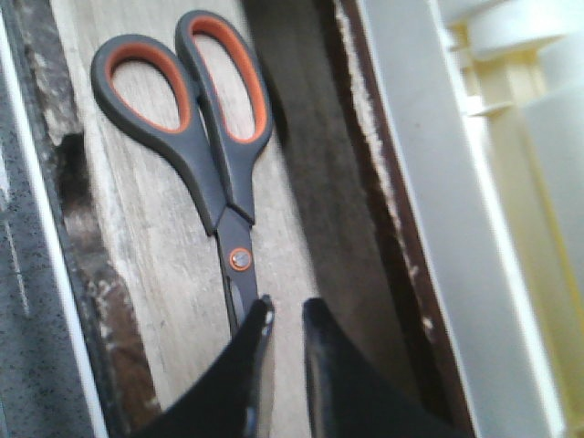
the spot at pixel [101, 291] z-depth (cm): 12
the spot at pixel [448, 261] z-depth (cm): 15
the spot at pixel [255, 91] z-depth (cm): 23
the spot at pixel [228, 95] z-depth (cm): 22
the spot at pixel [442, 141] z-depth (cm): 14
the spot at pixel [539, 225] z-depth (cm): 13
